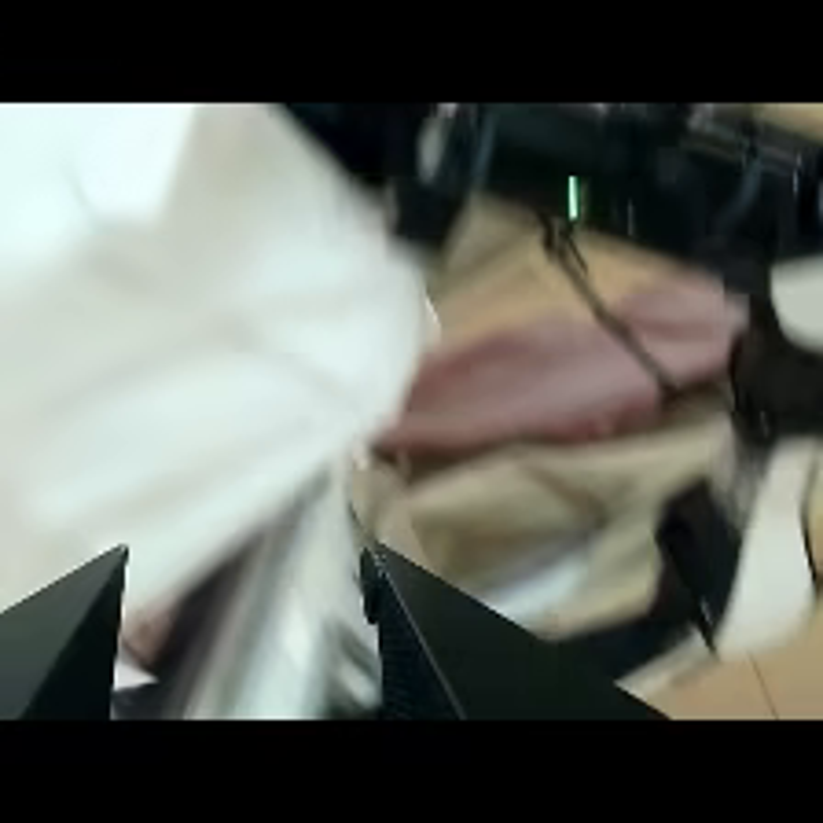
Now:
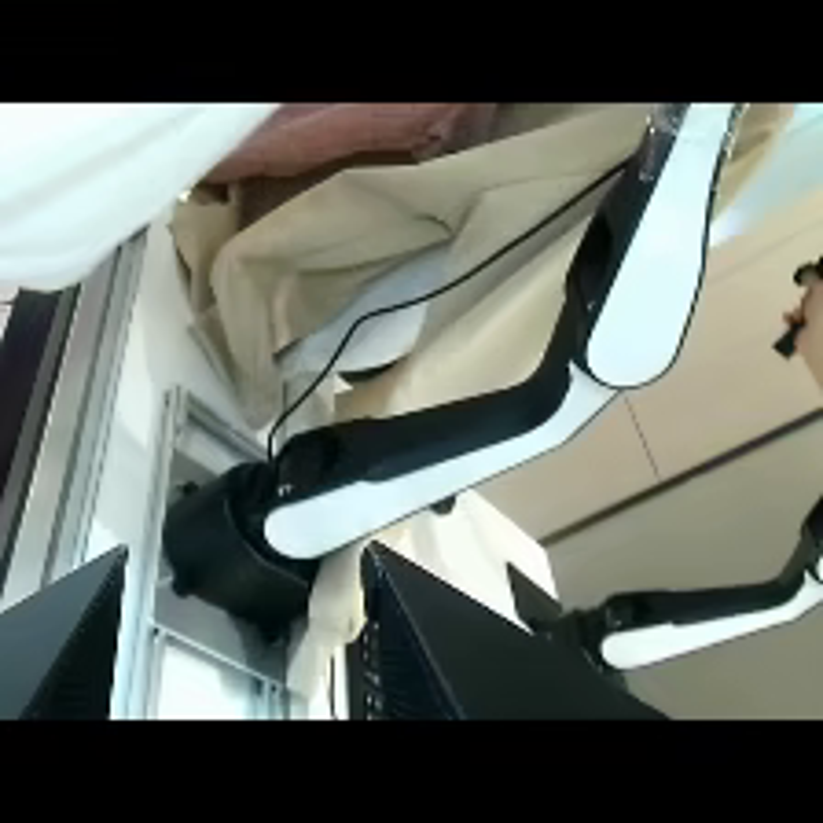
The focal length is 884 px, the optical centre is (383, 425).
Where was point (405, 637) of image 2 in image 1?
on the gripper
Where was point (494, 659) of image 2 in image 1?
on the gripper
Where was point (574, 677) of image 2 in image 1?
on the gripper
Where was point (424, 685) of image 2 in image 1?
on the gripper
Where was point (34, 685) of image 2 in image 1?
on the gripper
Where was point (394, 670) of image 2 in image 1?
on the gripper
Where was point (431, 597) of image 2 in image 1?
on the gripper
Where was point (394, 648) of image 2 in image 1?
on the gripper
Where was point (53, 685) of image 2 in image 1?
on the gripper
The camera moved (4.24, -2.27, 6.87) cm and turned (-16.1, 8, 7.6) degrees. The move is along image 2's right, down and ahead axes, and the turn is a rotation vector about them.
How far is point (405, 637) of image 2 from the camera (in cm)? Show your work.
Match in image 1: it moves with the camera, so can't triangulate
Depth by eye ≈ 13.4 cm
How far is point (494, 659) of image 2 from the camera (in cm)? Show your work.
Match in image 1: it moves with the camera, so can't triangulate
Depth by eye ≈ 11.4 cm
